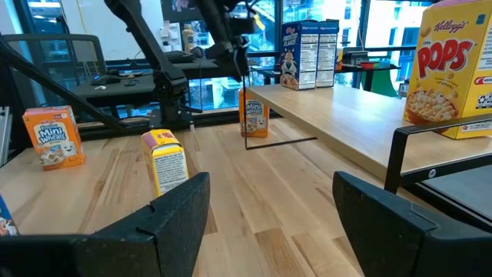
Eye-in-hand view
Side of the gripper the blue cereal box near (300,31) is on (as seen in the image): right
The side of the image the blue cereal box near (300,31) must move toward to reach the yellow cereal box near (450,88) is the right.
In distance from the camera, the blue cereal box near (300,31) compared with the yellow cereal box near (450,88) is farther.
